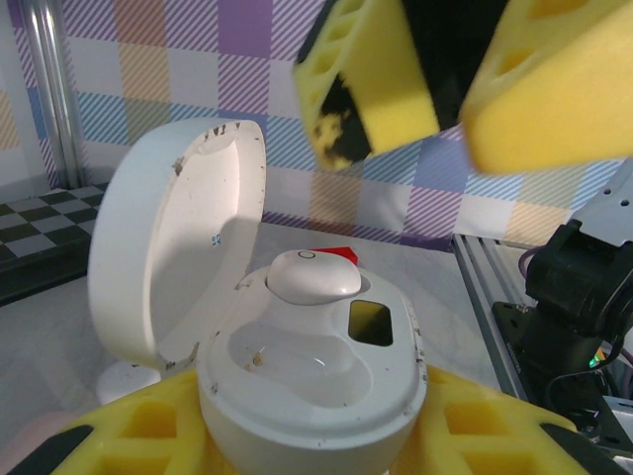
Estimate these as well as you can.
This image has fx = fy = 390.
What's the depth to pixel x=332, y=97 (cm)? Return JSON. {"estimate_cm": 10.5}
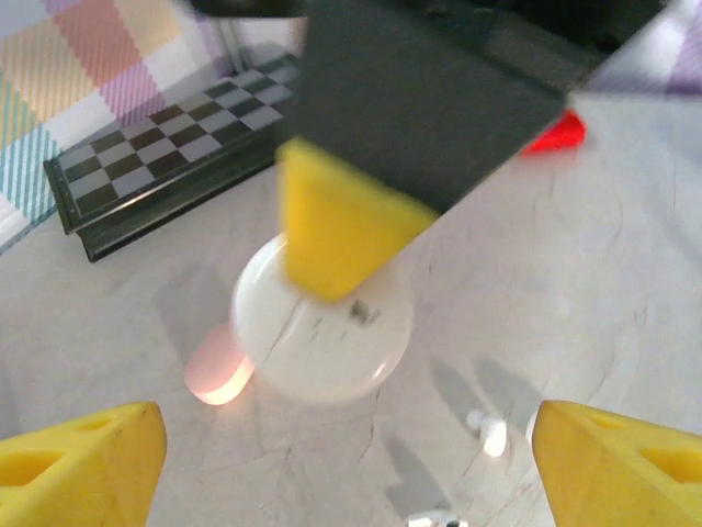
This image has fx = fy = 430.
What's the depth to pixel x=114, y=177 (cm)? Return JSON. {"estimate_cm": 46.7}
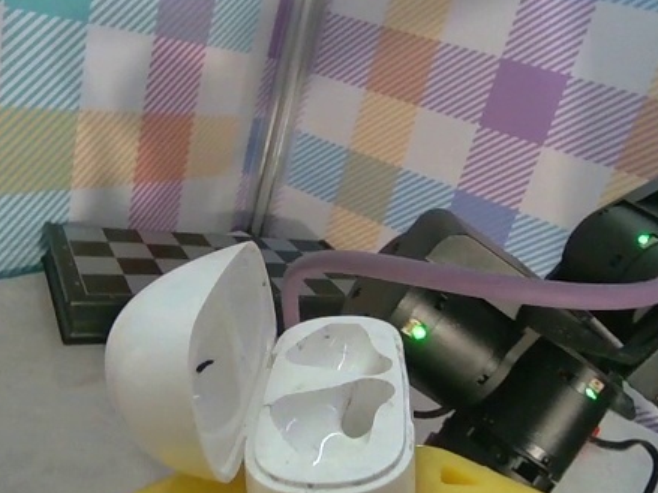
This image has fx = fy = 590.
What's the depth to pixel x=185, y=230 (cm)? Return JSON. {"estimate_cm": 84.0}
